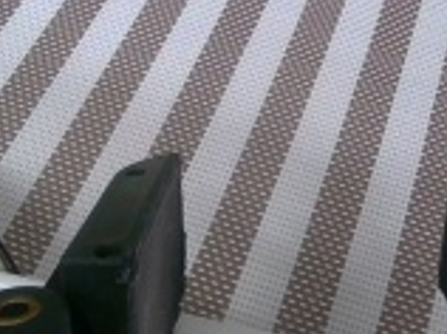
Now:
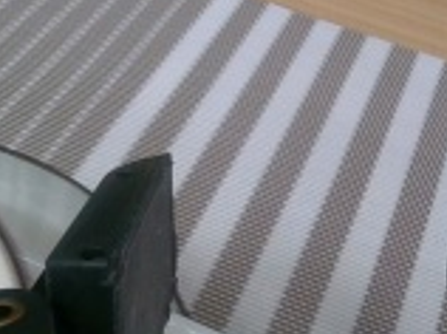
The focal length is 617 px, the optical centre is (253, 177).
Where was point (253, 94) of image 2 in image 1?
[162, 2]
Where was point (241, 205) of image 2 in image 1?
[145, 146]
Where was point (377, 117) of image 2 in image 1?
[318, 22]
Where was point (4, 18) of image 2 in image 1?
out of view
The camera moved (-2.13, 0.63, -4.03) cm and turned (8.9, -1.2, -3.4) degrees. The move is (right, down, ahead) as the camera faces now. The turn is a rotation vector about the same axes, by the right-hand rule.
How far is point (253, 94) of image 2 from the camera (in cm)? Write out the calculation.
Match in image 1: (162, 2)
Lens distortion: small
With the camera's turn undone = (162, 2) rotated by (-8.9, 1.2, 3.4) degrees = (185, 98)
Parallax in x = 185 - 253 = -68 px
Pixels from centre = 185 - 253 = -68 px
Depth = (focal length × move right - pixels from centre × move ahead) / parallax = (617 × (-2.13) - (-68) × (-4.03)) / (-68) = (-1314.21 - 274.04) / (-68) = -1588.25 / (-68) = 23.4 cm
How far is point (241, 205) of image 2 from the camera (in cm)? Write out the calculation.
Match in image 1: (145, 146)
Lens distortion: small
With the camera's turn undone = (145, 146) rotated by (-8.9, 1.2, 3.4) degrees = (157, 236)
Parallax in x = 157 - 241 = -84 px
Pixels from centre = 157 - 253 = -96 px
Depth = (focal length × move right - pixels from centre × move ahead) / parallax = (617 × (-2.13) - (-96) × (-4.03)) / (-84) = (-1314.21 - 386.88) / (-84) = -1701.09 / (-84) = 20.3 cm
